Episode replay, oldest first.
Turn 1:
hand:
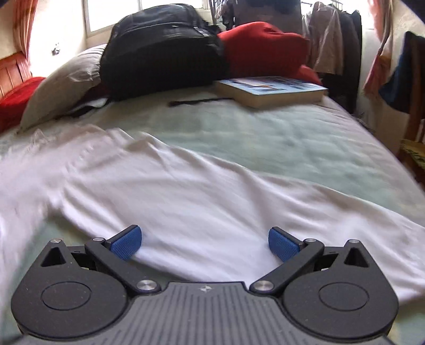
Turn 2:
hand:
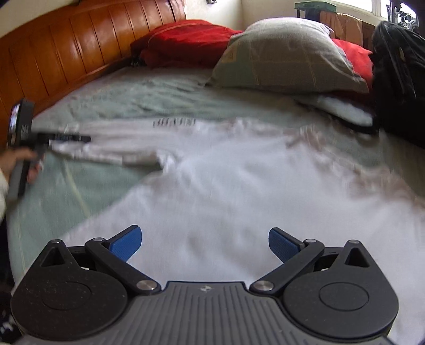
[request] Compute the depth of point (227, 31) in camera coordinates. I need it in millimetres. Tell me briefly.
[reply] From the lens, point (227, 31) is about 819 millimetres away.
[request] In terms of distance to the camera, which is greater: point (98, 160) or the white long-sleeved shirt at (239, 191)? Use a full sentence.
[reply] Of point (98, 160) and the white long-sleeved shirt at (239, 191), the more distant from the viewpoint is point (98, 160).
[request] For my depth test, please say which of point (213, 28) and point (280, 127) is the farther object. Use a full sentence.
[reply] Looking at point (213, 28) and point (280, 127), the one further back is point (213, 28).
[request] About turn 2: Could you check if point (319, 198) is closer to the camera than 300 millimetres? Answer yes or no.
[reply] Yes.
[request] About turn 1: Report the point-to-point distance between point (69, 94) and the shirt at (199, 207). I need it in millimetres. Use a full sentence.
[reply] The vector from point (69, 94) to the shirt at (199, 207) has a length of 641 millimetres.
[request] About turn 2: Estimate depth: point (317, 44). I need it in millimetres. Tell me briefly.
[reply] The camera is separated from point (317, 44) by 385 millimetres.
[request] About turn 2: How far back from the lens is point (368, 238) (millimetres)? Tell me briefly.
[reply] Point (368, 238) sits 166 millimetres from the camera.
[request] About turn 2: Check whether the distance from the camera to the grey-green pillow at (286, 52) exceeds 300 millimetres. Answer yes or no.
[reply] Yes.
